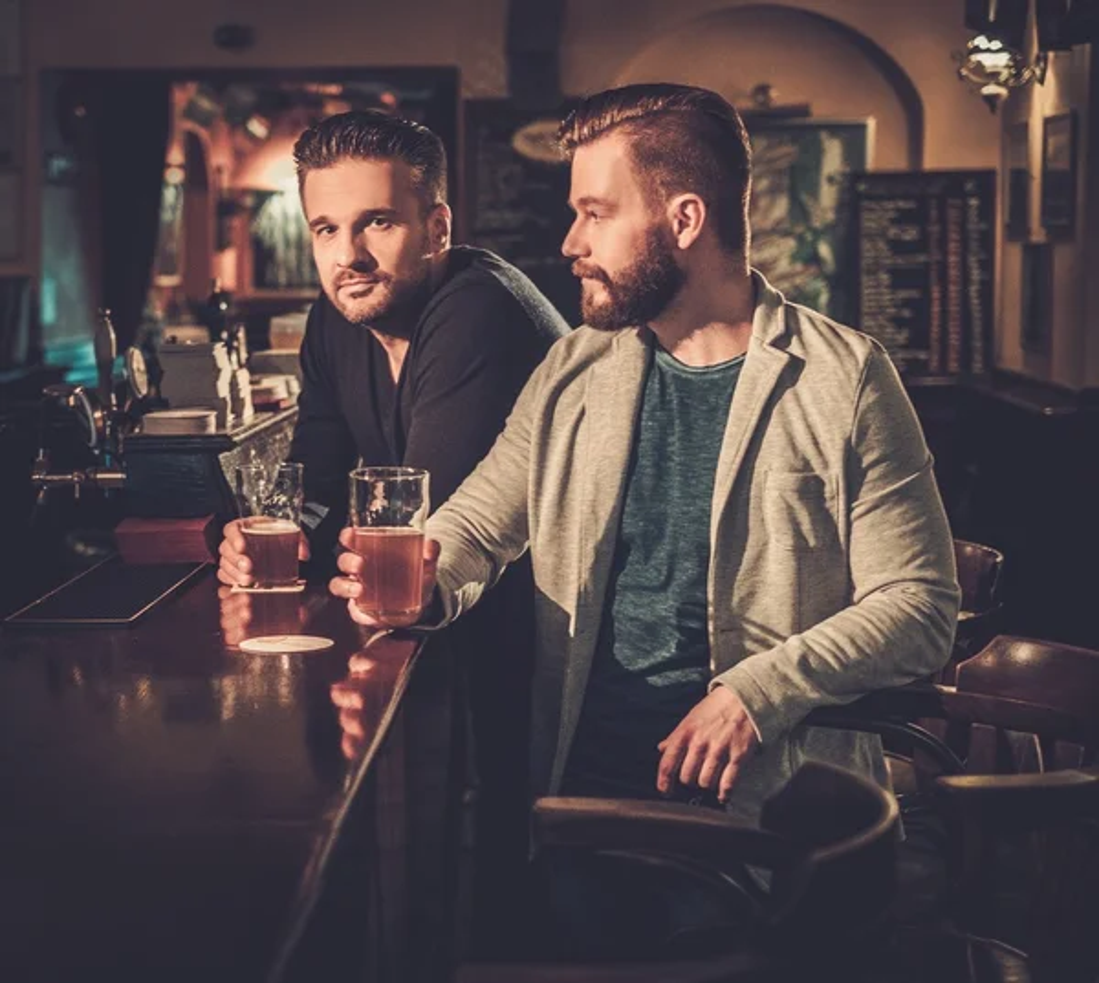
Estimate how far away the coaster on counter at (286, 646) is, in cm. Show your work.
Edges: (238, 646), (334, 642)
Physical size: about 13.4 cm
Apparent size = sqrt((334 - 238)^2 + (646 - 642)^2) = 96 px
Focal length: about 1670 px
Distance from the camera = focal length * physical size / apparent size = 1670 * 13.4 / 96 = 233.1 cm
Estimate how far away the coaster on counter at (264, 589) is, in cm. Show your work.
Edges: (231, 590), (306, 585)
Physical size: about 12.2 cm
Apparent size = sqrt((306 - 231)^2 + (590 - 585)^2) = 75 px
Distance from the camera = focal length * physical size / apparent size = 1670 * 12.2 / 75 = 271.7 cm
